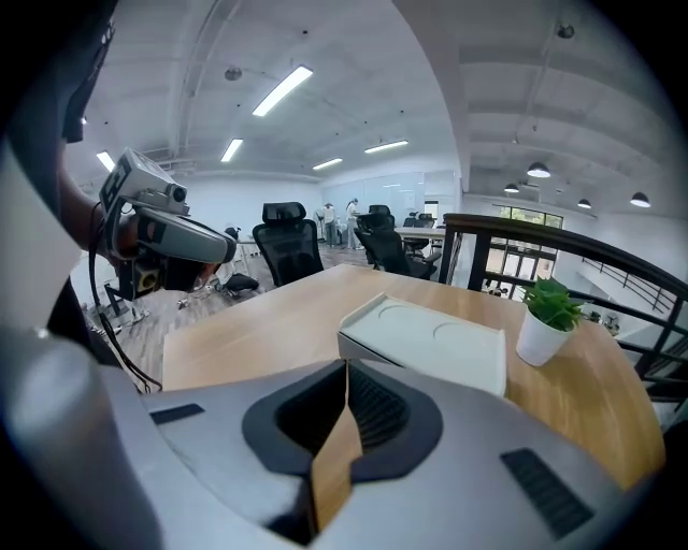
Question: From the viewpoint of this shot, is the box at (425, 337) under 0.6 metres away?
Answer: yes

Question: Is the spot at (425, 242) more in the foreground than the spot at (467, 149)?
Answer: no

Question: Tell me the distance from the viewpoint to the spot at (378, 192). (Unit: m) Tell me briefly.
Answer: 4.86 metres from the camera.

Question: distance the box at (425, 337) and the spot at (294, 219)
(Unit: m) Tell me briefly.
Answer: Around 1.32 metres.

